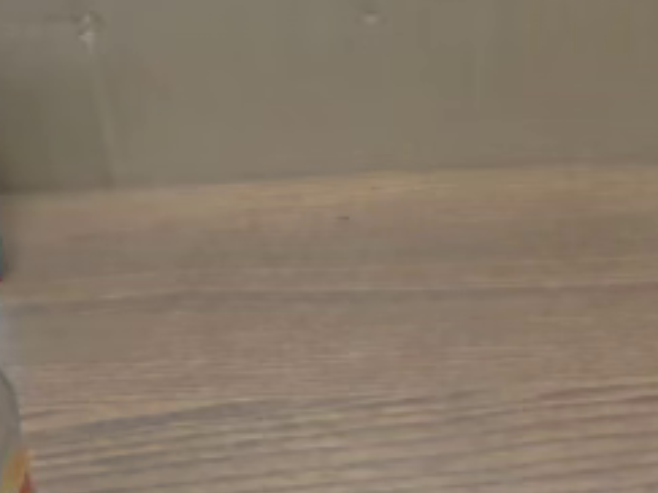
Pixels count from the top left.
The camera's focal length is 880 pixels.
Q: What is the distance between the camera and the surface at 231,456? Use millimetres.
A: 383
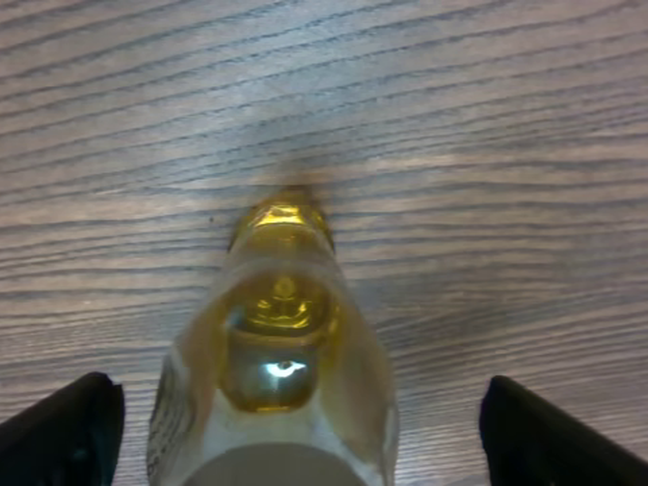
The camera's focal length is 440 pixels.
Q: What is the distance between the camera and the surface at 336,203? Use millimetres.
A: 191
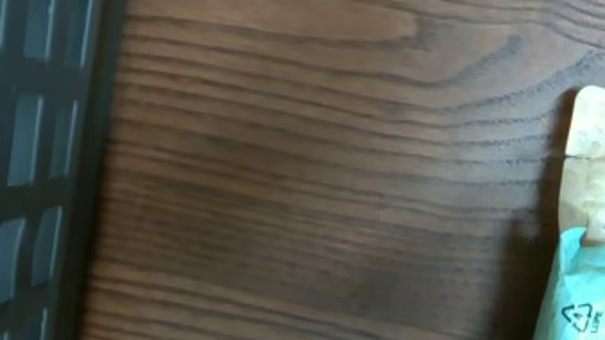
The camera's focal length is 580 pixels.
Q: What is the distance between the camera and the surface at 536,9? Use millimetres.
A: 216
